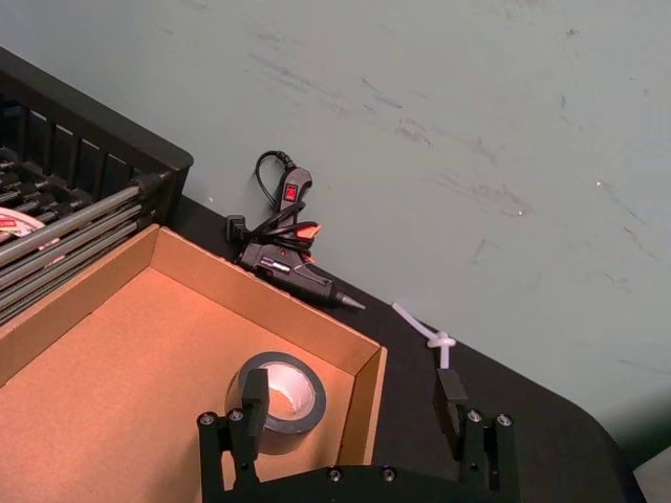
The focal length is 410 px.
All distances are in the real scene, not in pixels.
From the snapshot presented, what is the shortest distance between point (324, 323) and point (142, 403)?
13.4 cm

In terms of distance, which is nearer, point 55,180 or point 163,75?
point 55,180

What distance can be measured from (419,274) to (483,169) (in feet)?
0.387

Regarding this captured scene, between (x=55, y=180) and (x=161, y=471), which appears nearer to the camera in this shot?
(x=161, y=471)

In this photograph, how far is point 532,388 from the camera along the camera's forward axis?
435 millimetres

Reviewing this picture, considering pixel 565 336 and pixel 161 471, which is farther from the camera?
pixel 565 336

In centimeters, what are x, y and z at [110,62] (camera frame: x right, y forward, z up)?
(-21.5, 38.6, 18.5)

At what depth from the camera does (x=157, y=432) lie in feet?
0.755

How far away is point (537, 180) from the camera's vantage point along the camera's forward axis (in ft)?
1.138

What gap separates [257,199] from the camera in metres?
0.413

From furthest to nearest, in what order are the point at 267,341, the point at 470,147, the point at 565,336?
the point at 565,336 > the point at 470,147 > the point at 267,341

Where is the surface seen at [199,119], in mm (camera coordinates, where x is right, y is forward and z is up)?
(-131, 390, 131)

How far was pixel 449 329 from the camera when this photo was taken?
43.6 cm

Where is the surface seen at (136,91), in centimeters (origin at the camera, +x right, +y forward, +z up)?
(-19.3, 39.2, 15.9)

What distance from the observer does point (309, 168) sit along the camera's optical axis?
1.263 ft

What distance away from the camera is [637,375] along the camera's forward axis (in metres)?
0.420

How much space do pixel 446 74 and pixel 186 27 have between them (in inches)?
8.89

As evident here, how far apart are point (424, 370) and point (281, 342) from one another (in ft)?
0.456

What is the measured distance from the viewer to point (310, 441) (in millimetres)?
270

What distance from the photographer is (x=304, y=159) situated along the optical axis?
382 millimetres

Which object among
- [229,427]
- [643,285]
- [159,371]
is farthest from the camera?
[643,285]

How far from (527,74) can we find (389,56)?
107mm

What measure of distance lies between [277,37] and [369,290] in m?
0.251
